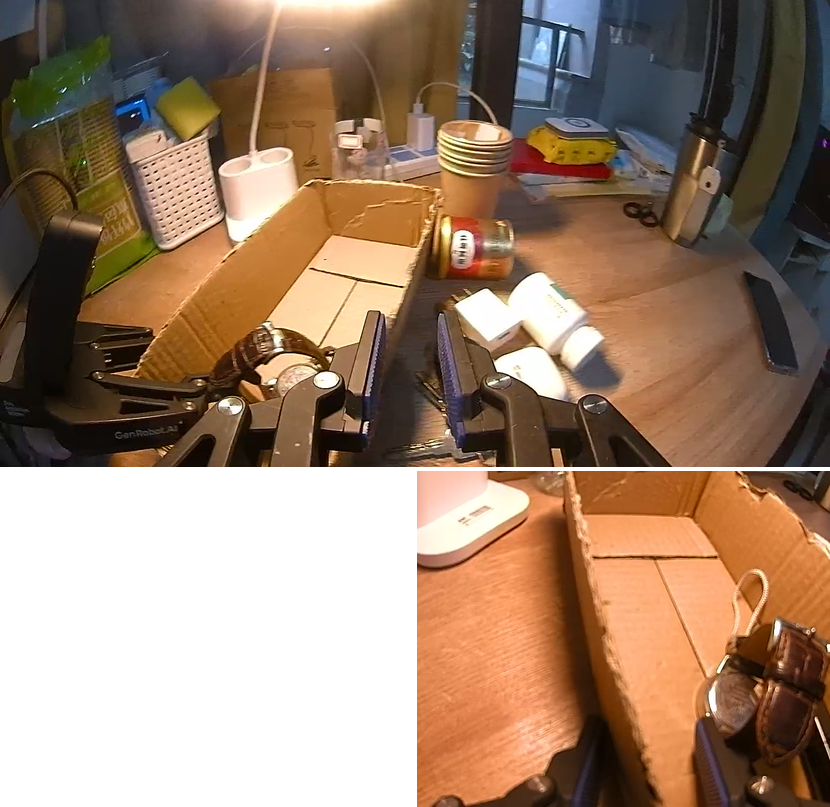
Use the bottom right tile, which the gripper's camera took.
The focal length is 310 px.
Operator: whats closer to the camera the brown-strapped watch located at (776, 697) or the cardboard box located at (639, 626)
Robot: brown-strapped watch
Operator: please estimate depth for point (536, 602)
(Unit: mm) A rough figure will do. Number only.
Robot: 169
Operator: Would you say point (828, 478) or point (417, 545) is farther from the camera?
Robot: point (828, 478)
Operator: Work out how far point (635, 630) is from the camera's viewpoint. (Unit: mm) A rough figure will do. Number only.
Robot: 167
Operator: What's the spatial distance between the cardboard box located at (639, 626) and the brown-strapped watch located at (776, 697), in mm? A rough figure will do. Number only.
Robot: 97
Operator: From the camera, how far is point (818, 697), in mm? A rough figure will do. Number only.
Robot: 85
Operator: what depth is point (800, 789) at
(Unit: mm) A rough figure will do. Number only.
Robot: 123
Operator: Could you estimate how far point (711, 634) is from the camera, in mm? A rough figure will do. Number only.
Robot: 176
